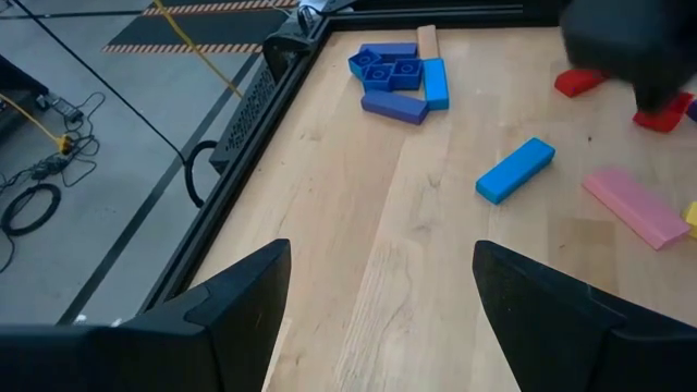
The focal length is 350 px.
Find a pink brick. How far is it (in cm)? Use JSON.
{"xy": [657, 223], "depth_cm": 26.2}
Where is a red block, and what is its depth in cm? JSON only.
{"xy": [577, 81], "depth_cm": 36.1}
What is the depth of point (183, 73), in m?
2.20
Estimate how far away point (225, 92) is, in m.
1.99
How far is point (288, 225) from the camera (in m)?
0.35
